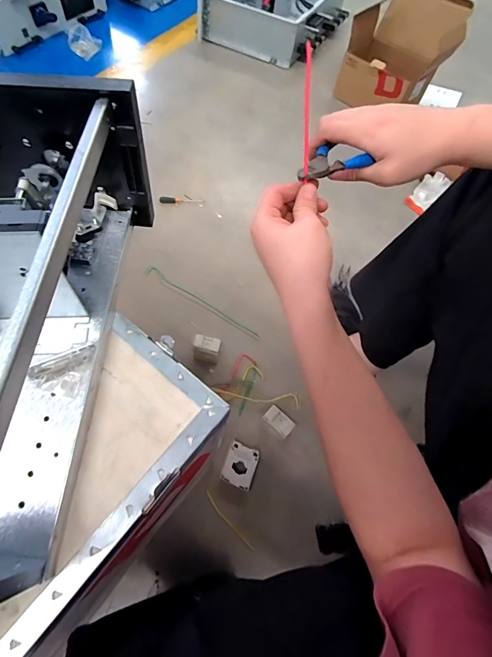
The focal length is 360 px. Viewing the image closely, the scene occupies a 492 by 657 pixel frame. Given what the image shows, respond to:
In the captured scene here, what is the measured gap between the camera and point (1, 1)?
3.982 ft

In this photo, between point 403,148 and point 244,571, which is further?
point 244,571

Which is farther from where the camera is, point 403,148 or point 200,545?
point 200,545

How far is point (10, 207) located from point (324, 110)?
1.410 metres

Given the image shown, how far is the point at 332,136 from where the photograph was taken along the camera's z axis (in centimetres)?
40.4

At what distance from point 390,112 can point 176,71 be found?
1316 millimetres

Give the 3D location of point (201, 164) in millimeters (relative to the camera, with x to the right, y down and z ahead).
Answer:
(-162, -562, 1157)

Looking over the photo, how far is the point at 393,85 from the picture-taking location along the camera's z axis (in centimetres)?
121.3

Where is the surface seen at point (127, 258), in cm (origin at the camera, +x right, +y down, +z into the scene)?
(-35.0, -20.4, 97.0)

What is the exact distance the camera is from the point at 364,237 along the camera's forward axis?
1094 mm

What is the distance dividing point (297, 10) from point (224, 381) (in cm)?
176.0

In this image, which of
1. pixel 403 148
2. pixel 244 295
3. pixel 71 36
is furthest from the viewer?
pixel 71 36

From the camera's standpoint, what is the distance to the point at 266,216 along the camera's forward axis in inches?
14.12

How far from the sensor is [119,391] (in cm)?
36.7

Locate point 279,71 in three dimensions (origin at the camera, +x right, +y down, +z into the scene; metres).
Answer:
(0.125, -1.076, 1.429)

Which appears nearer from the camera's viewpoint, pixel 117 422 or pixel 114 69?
pixel 117 422

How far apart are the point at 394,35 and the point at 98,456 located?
168.7 centimetres

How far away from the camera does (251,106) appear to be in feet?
4.337

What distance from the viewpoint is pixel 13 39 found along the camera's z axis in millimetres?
1329

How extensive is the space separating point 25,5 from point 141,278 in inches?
55.47

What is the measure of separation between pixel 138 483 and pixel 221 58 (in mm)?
1685

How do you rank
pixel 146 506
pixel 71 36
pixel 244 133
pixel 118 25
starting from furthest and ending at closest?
pixel 118 25
pixel 71 36
pixel 244 133
pixel 146 506

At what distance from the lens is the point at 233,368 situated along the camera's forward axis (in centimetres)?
88.2
